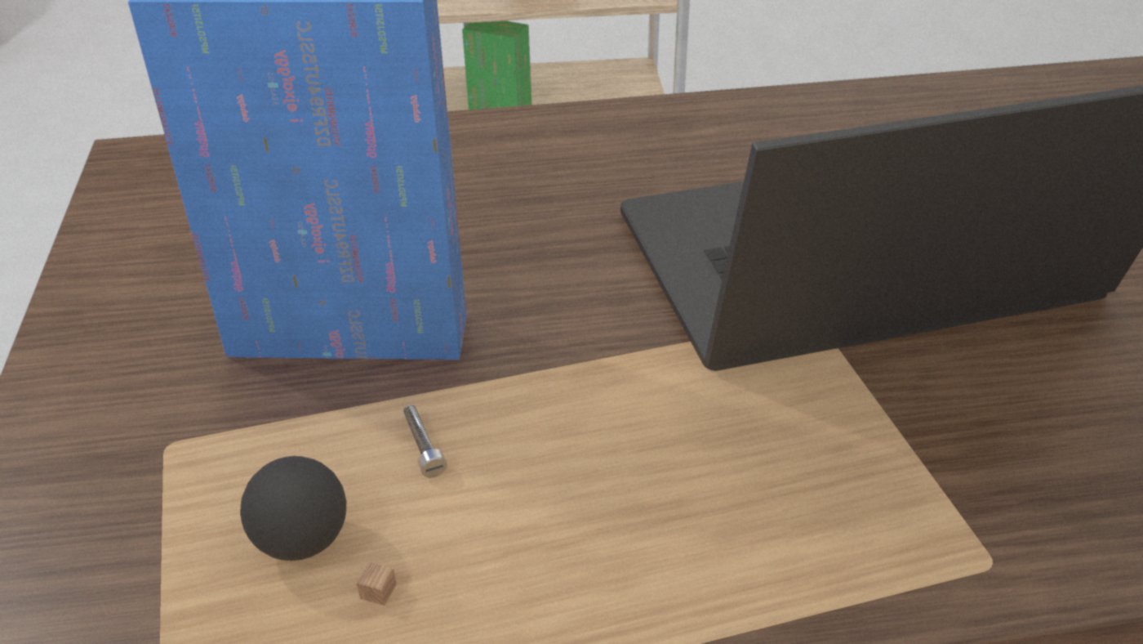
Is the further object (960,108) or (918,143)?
(960,108)

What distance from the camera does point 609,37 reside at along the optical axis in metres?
2.78

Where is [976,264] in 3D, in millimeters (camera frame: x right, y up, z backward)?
(308, 44, -831)

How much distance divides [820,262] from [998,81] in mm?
594

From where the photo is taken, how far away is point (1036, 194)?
783 millimetres

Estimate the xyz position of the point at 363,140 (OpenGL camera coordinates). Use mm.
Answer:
(-142, 124, -748)

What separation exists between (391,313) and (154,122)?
185.9cm

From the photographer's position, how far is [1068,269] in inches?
34.21

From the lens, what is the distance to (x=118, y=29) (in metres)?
2.86

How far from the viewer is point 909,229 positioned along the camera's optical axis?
0.78 m

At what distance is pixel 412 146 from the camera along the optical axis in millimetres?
750

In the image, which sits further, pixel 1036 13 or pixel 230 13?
pixel 1036 13

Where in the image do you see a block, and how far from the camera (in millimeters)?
[376, 583], 677 millimeters

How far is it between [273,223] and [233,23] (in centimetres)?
15.3

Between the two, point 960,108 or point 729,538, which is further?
point 960,108

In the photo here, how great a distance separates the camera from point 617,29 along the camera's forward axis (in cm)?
282.0

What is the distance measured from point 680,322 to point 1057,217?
29.5 cm

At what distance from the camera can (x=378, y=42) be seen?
0.70 metres

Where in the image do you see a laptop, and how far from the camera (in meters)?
(902, 228), 0.773 meters
